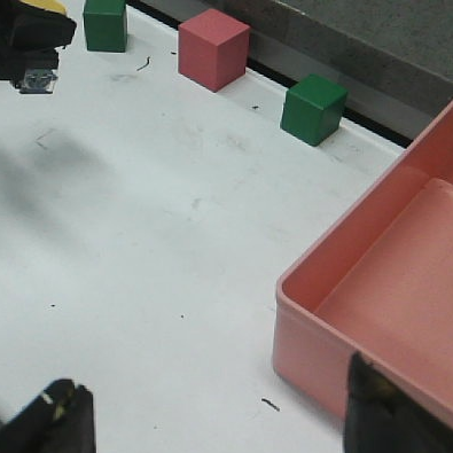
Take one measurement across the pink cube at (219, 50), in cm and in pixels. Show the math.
True size ≈ 8.1 cm
Opposite edges: (179, 50), (248, 50)
Size in the image = 248 − 179 = 69 px
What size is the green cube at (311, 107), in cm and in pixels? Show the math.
True size ≈ 6.5 cm
Opposite edges: (286, 95), (338, 121)
Size in the image = √((338 − 286)² + (121 − 95)²) = 58 px
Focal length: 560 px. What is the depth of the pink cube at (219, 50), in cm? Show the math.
Depth = focal length × true size / size in the image = 560 × 8.1 / 69 = 65.7 cm
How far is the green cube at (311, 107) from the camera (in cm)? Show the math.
Depth = focal length × true size / size in the image = 560 × 6.5 / 58 = 62.8 cm
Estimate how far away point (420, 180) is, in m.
0.548
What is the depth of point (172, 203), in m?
0.553
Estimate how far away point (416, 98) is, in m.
0.578
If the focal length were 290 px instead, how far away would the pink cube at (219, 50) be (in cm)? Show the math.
Depth = focal length × true size / size in the image = 290 × 8.1 / 69 = 34.0 cm
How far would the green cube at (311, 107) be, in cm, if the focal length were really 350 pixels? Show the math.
Depth = focal length × true size / size in the image = 350 × 6.5 / 58 = 39.2 cm
